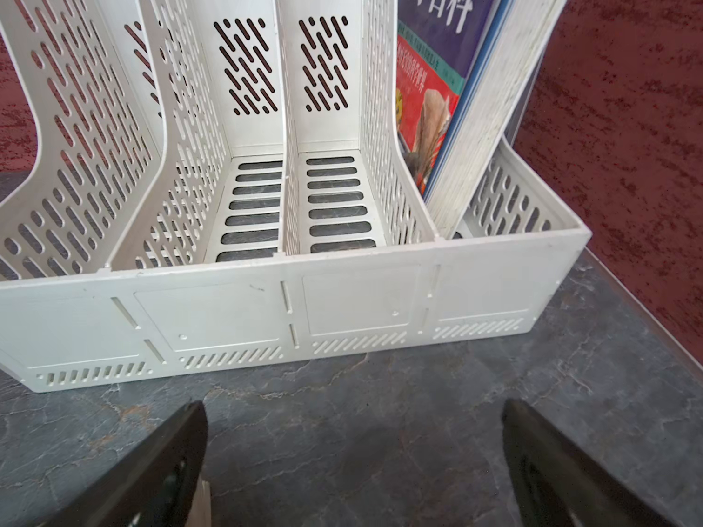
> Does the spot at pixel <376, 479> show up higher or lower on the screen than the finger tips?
Lower.
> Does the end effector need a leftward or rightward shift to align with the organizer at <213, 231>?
Left.
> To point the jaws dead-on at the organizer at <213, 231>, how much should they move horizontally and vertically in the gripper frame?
Left: 12.7 centimetres, then down: 3.3 centimetres.
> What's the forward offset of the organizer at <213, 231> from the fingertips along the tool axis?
Roughly 19.9 centimetres.
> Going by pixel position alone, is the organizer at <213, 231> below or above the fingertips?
Above.
